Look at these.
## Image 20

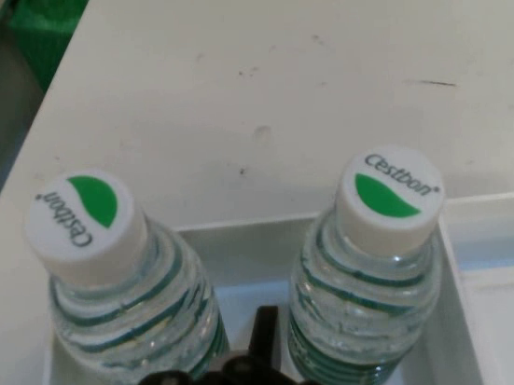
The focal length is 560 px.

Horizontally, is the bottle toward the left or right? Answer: Right.
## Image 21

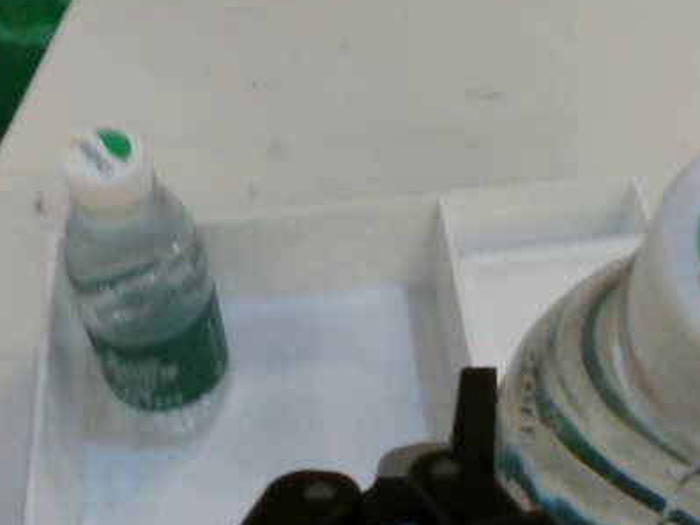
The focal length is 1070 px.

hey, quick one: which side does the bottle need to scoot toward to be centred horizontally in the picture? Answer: Right.
